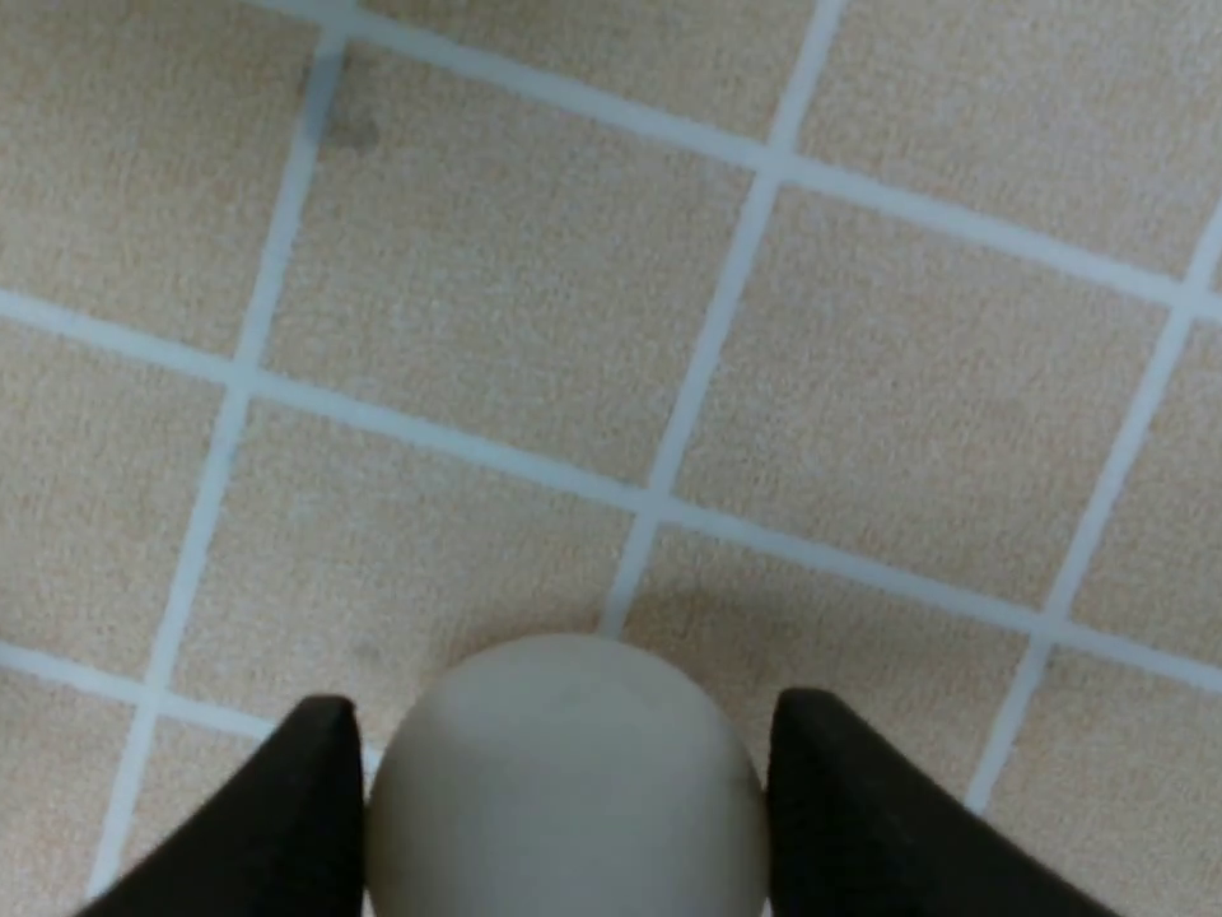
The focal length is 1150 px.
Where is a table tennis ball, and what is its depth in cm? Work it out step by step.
Pixel: (564, 804)
Edges: (377, 775), (756, 775)
Size in the image = 756 - 377 = 379 px
True size: about 3.6 cm
Depth = focal length * true size / size in the image = 1150 * 3.6 / 379 = 10.9 cm
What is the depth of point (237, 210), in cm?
12.4
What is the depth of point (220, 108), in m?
0.122
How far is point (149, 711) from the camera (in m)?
0.135
